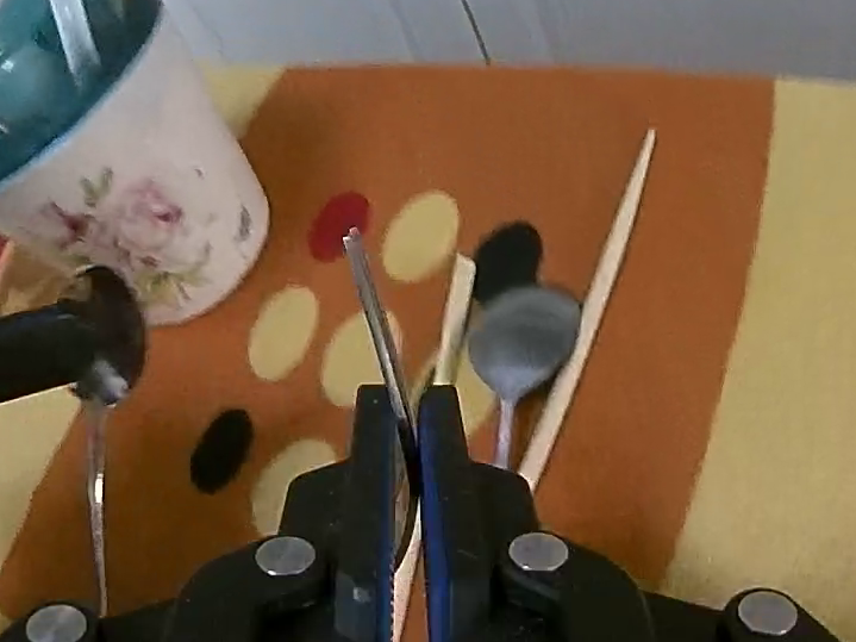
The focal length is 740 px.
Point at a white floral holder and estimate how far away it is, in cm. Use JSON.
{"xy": [145, 186], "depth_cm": 26.2}
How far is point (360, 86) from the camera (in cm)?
37.5
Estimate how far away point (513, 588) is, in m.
0.074
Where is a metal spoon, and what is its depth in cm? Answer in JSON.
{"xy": [523, 336], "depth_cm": 24.2}
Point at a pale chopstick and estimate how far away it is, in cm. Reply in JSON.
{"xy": [463, 267], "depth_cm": 27.6}
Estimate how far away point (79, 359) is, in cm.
18.8
